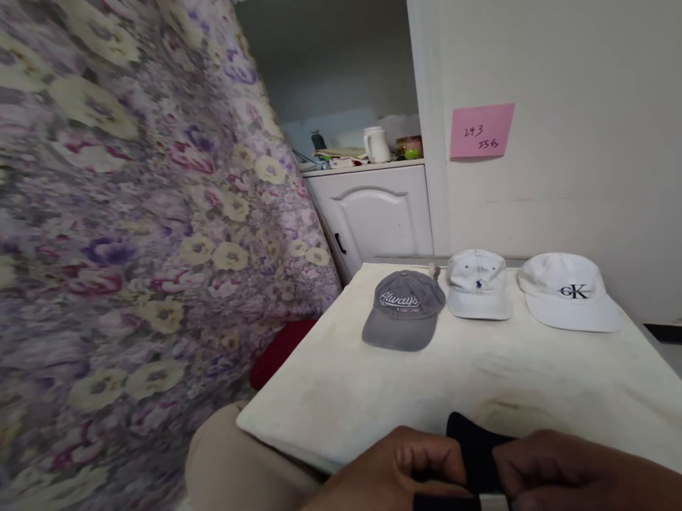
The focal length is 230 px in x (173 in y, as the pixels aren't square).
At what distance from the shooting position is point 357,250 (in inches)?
39.22

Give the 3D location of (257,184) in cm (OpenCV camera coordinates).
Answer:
(-24.0, -28.4, 77.5)

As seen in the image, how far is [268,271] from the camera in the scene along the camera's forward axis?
816 millimetres

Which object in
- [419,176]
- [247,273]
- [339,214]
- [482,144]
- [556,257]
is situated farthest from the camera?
[339,214]

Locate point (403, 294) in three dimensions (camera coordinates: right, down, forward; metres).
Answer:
(0.143, 0.117, 0.505)

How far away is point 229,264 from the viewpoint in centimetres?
69.4

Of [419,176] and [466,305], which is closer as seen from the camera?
[466,305]

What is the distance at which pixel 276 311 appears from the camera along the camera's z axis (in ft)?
2.81

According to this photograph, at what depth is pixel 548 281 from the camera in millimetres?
428

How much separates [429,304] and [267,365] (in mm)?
583

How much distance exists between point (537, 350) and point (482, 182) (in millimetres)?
566

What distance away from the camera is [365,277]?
753 millimetres

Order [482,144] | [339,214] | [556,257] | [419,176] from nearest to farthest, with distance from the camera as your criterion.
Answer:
[556,257]
[482,144]
[419,176]
[339,214]

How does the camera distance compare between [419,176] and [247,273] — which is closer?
[419,176]

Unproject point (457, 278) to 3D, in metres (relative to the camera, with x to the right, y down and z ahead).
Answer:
(0.293, 0.078, 0.536)

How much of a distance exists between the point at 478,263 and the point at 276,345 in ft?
2.49

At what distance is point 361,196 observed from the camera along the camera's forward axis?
0.81 m

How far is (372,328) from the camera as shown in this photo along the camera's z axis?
0.51m

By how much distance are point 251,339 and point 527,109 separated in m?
1.16

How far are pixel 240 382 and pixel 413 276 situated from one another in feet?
2.31

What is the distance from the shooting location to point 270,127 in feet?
2.31

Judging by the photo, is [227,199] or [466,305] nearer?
[466,305]

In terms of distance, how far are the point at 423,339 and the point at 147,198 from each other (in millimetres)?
655
